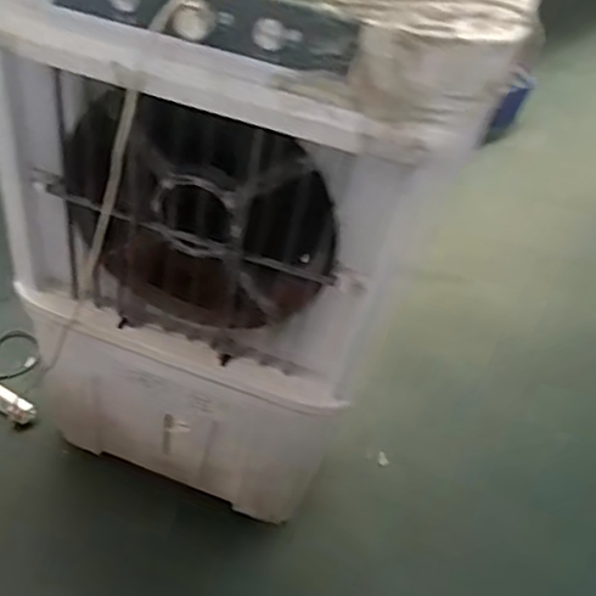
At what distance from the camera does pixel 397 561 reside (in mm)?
2026

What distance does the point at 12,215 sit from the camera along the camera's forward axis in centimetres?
119.3

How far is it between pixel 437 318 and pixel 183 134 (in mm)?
1322

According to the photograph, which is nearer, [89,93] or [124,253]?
[89,93]

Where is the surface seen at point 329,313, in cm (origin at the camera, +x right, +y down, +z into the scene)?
(4.3, 2.9, 116.8)

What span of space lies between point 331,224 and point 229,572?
1.160 m

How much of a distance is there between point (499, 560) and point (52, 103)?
1.540 meters

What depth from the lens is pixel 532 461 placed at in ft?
6.294

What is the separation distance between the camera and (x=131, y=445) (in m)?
1.729

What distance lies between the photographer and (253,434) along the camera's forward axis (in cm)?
142.9

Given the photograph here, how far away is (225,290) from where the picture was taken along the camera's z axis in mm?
1195

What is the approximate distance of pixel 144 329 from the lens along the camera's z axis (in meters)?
1.306

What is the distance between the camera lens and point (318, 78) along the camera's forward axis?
2.866ft

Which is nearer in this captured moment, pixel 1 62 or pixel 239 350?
pixel 1 62

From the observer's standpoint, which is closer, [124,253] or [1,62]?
[1,62]

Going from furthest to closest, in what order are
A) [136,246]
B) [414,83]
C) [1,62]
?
[136,246], [1,62], [414,83]

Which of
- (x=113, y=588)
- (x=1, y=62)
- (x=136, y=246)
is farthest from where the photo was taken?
(x=113, y=588)

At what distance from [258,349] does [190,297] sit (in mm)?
161

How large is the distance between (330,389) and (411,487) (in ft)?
3.083

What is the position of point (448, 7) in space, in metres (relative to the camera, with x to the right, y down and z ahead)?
(0.150, -0.303, 0.867)

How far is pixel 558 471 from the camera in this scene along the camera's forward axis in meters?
1.883

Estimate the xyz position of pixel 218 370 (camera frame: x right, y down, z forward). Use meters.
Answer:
(-0.151, 0.137, 1.315)

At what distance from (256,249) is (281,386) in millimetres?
302
